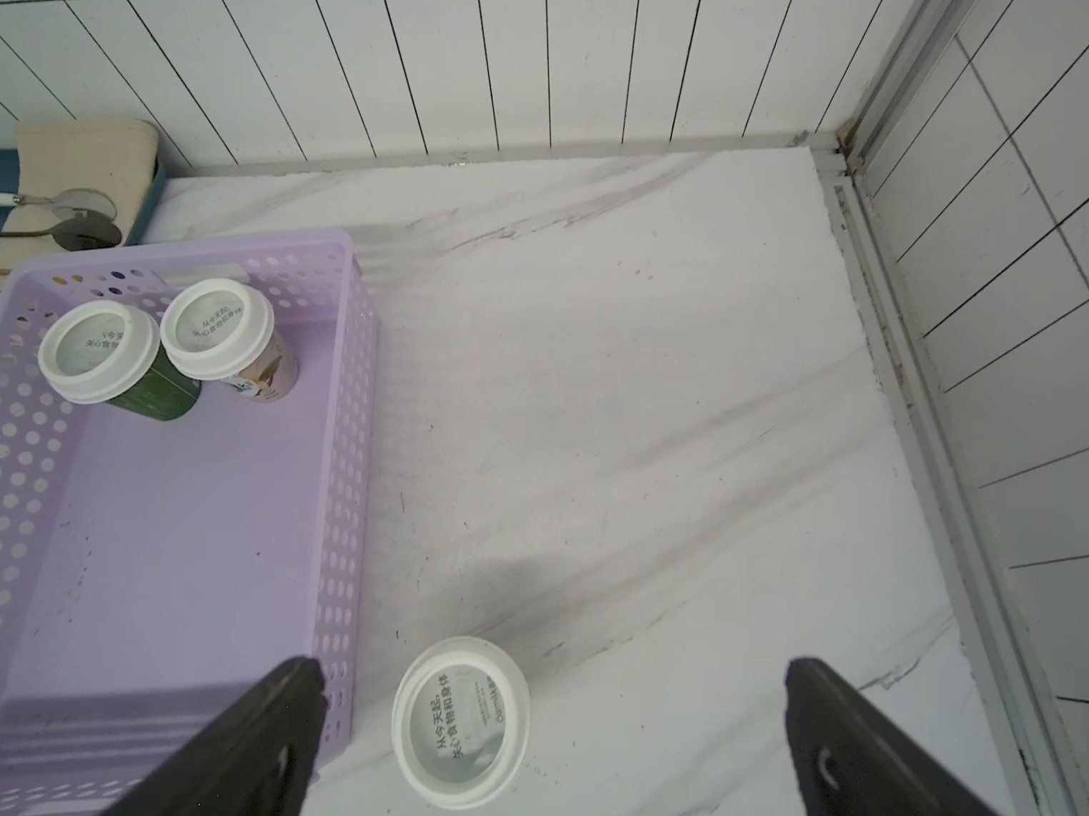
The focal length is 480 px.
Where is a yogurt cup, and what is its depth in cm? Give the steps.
Pixel: (221, 338)
Opposite edges: (218, 380), (252, 288)
Span in the image = √((252 - 218)² + (380 - 288)²) = 98 px
Physical span ≈ 6.4 cm
Depth = focal length · physical span / span in the image = 480 · 6.4 / 98 = 31.3 cm
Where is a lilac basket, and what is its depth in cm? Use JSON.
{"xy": [121, 558], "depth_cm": 34.9}
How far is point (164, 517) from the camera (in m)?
0.360
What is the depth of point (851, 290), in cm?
42.4
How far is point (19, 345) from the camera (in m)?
0.349
